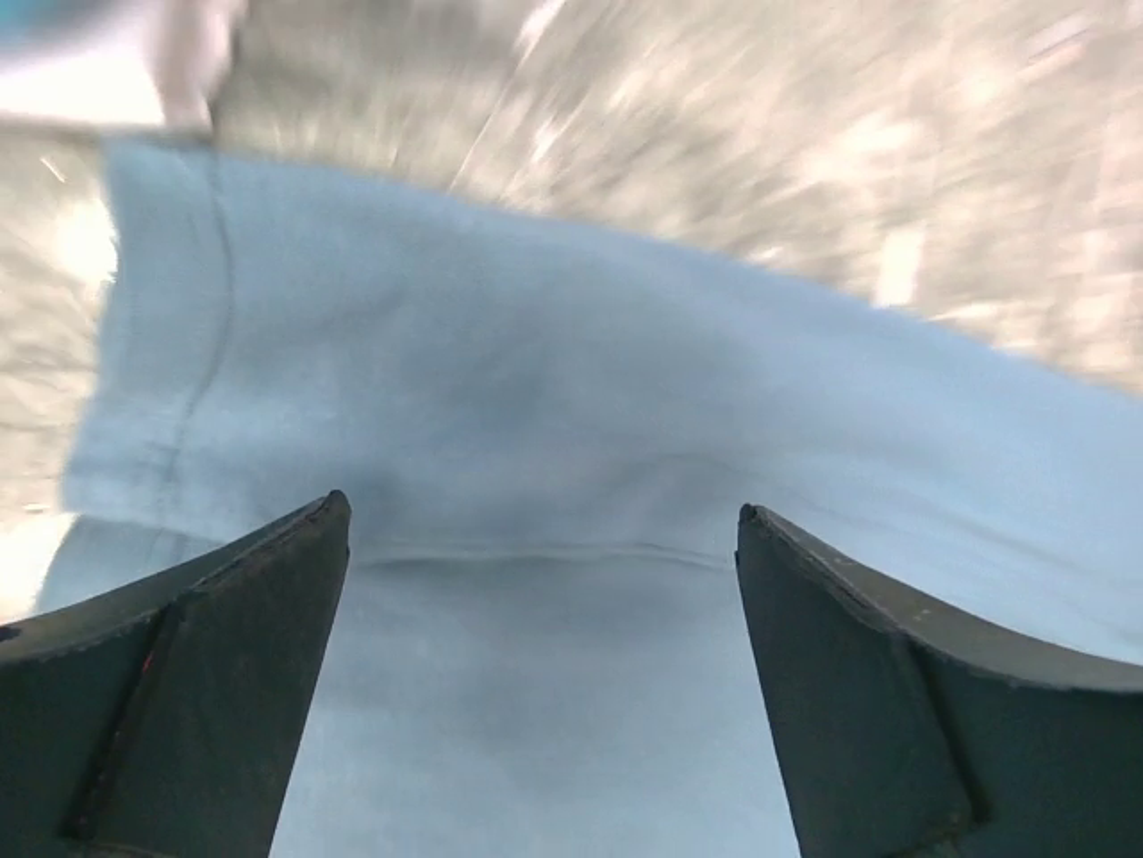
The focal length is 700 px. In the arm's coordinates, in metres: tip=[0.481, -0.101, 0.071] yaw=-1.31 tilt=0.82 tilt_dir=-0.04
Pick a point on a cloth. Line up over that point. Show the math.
Cloth: at (545, 406)
Where the gripper would land: (485, 471)
Error right in the image: about 0.019 m
Error up in the image: about 0.020 m
Image right, in the arm's axes = (cos(yaw), sin(yaw)) = (cos(-1.31), sin(-1.31)) = (0.258, -0.966)
Image up, in the arm's axes = (-sin(yaw), cos(yaw)) = (0.966, 0.258)
Move = error right * image right + error up * image up = 0.019 * (0.258, -0.966) + 0.020 * (0.966, 0.258) = (0.024, -0.013) m
Goal = tip + move = (0.481, -0.101) + (0.024, -0.013) = (0.505, -0.114) m
Distance to move = sqrt(0.024^2 + (-0.013)^2) = 0.027 m
Lined up before the move (within 0.02 m)? 0.027 >= 0.02, so no
